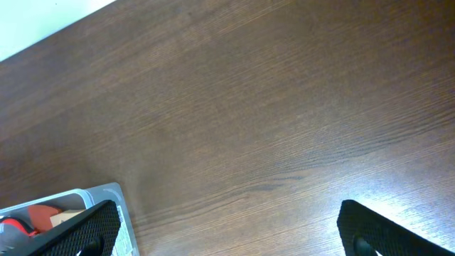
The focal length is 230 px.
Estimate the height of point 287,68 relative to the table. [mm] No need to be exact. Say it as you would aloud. zero millimetres
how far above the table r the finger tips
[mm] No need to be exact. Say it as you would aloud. three hundred two millimetres
